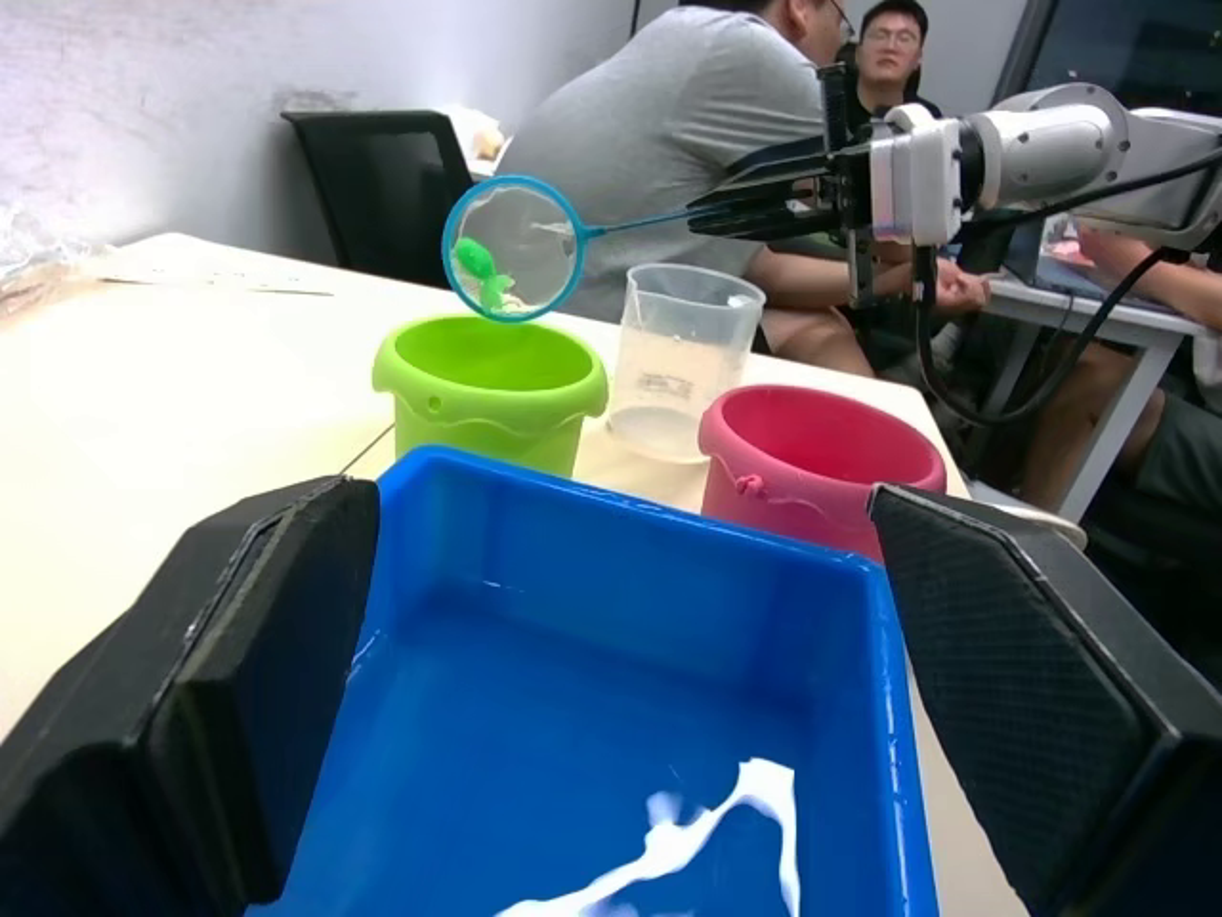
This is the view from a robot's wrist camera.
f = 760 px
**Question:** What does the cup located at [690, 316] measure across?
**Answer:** around 0.087 m

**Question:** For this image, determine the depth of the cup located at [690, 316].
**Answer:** around 0.482 m

